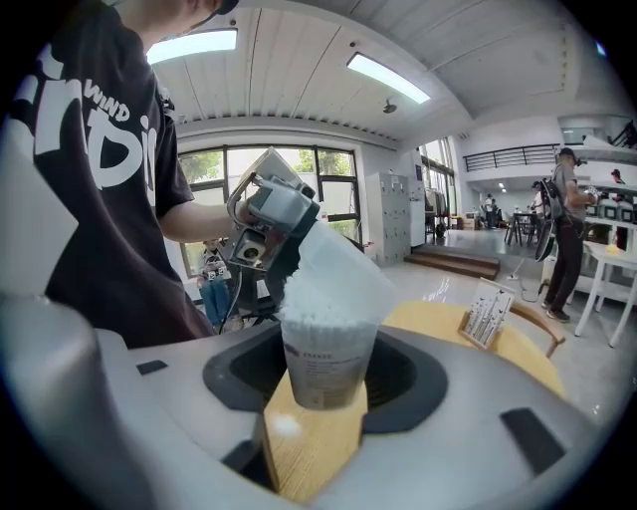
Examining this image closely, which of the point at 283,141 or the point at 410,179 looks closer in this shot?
the point at 283,141

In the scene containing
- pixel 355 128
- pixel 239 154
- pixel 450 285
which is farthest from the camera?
pixel 355 128

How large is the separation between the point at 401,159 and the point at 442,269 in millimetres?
2949

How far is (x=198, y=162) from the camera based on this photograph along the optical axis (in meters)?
2.01

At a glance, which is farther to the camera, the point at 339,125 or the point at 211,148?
the point at 339,125

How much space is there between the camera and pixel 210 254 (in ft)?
5.08

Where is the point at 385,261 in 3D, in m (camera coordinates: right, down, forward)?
(1.288, 0.233, 2.958)

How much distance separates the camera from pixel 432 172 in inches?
158.71

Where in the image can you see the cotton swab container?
[321, 343]

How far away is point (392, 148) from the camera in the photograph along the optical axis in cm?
314.8

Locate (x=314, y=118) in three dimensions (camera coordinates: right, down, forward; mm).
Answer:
(-169, -2387, 2184)

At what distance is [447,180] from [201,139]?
22.779 feet

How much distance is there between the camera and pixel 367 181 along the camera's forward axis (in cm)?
288.8

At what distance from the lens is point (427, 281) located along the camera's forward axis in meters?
2.09

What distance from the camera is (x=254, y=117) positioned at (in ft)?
6.07

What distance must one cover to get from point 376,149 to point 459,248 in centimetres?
295.9

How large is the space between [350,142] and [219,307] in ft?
11.86

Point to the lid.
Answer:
[342,262]

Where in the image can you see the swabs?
[317, 296]

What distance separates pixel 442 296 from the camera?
1622mm
